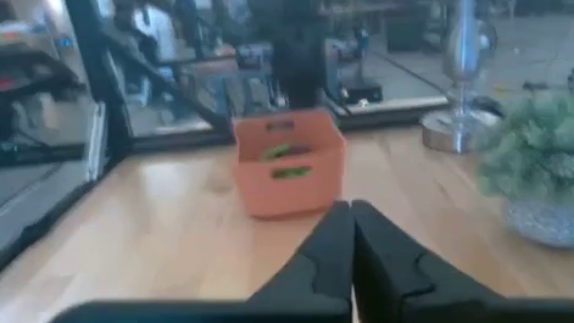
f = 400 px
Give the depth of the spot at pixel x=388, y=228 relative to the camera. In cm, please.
approx. 8.6 centimetres
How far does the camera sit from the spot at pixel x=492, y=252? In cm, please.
approx. 37.2 centimetres
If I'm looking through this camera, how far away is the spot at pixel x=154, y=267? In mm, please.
approx. 424 millimetres
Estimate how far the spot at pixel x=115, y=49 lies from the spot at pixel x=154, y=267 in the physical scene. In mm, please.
approx. 468 millimetres
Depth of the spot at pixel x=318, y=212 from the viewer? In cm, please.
approx. 48.9 centimetres
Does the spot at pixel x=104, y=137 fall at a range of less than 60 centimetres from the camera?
no
